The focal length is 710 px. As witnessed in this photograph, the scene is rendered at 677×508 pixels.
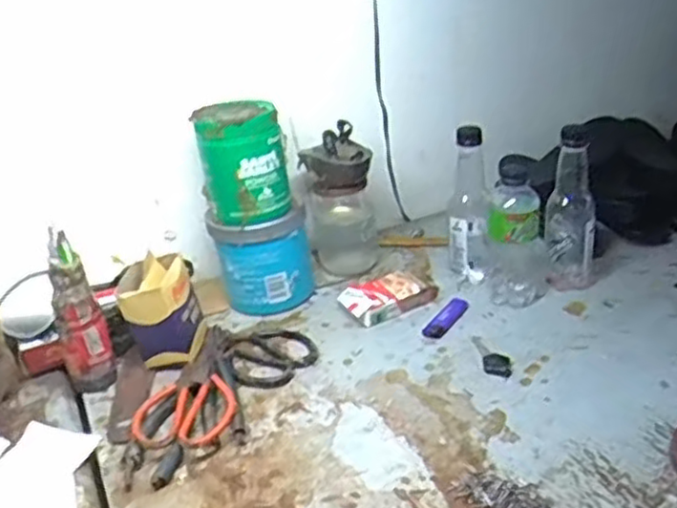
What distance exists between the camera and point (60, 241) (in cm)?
72.3

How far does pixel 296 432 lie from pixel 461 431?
0.161m

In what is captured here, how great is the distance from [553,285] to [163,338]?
45.9cm

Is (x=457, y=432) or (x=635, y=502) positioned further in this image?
(x=457, y=432)

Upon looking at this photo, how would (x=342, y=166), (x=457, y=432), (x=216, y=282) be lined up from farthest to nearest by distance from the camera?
(x=216, y=282) > (x=342, y=166) > (x=457, y=432)

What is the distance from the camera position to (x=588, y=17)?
80.1cm

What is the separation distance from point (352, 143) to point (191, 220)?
0.756ft

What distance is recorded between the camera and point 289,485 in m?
0.636

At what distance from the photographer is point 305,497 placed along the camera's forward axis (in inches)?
24.53

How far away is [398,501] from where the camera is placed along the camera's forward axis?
0.605 metres

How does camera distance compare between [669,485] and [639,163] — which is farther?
[639,163]

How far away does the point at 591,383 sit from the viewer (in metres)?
0.695

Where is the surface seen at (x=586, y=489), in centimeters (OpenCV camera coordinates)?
(21.0, 19.9, 59.1)

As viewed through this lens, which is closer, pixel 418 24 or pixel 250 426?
pixel 250 426

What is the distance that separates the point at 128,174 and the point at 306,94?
239mm

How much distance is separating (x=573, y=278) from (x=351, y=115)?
13.25 inches

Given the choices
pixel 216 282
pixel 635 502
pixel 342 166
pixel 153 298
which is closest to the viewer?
pixel 635 502

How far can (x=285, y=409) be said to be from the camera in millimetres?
730

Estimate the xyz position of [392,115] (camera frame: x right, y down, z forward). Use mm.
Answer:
(89, -227, 1154)

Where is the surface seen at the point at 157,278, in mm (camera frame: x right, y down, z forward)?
(-205, 28, 811)

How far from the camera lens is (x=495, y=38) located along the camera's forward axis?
1026 millimetres

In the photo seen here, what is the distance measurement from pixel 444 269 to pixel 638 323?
0.242 metres

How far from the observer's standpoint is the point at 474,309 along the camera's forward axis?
842 millimetres
